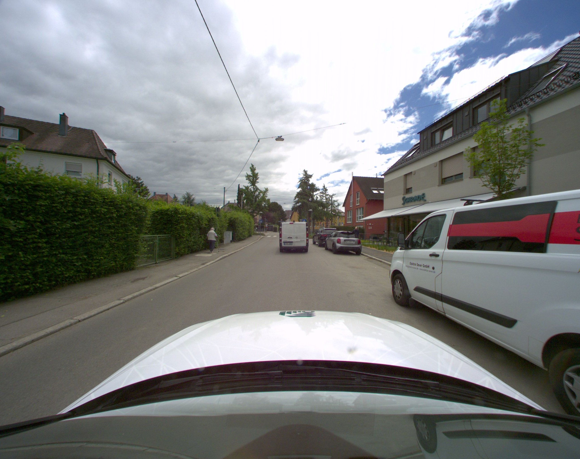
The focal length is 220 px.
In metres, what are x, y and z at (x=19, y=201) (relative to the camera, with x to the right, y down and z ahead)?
(-5.30, -0.51, 4.19)

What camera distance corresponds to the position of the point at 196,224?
12245 mm

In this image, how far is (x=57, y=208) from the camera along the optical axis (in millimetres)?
4893

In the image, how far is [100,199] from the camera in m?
5.93

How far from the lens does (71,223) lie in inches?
205

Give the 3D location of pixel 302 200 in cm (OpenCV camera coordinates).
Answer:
(132, -407, 3291)

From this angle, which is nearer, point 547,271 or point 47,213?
point 547,271

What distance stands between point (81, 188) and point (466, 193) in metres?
17.4

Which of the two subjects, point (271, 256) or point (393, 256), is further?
point (271, 256)

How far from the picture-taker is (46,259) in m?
4.80

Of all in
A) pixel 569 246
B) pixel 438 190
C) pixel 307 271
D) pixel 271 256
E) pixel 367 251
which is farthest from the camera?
pixel 438 190

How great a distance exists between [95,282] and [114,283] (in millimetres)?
489

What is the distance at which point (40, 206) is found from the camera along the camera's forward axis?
15.0ft

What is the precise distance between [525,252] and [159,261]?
11054 millimetres

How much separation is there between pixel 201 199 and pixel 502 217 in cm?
1647

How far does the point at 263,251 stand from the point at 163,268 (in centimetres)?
706

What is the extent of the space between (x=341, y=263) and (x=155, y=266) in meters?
7.65

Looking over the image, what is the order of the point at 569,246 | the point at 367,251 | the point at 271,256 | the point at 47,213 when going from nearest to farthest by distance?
the point at 569,246, the point at 47,213, the point at 271,256, the point at 367,251

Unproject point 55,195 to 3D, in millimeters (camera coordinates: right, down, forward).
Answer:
(-5259, -709, 4790)

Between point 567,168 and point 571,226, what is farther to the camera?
point 567,168

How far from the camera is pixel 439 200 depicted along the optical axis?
1477 centimetres

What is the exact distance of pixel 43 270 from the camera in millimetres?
4756

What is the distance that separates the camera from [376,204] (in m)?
31.6
